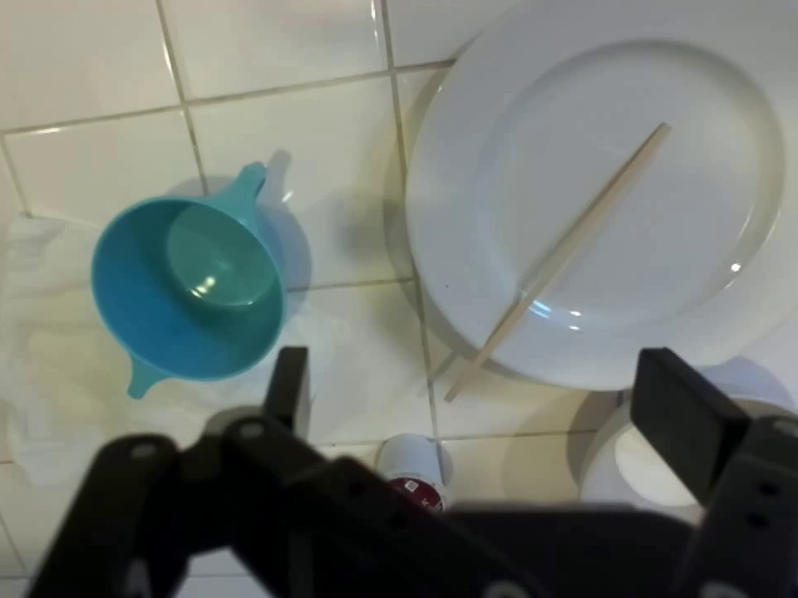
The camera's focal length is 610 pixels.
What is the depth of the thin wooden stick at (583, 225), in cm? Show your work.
True size: about 14.7 cm
Opposite edges: (476, 354), (668, 125)
Apparent size = sqrt((668 - 476)^2 + (354 - 125)^2) = 299 px
Depth = focal length * true size / apparent size = 610 * 14.7 / 299 = 30.0 cm
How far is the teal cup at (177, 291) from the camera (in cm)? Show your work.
True size: about 9.6 cm
Opposite edges: (102, 317), (273, 258)
Apparent size = sqrt((273 - 102)^2 + (317 - 258)^2) = 181 px
Depth = focal length * true size / apparent size = 610 * 9.6 / 181 = 32.4 cm
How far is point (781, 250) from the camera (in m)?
0.303
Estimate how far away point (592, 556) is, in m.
0.086
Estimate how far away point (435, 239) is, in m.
0.317
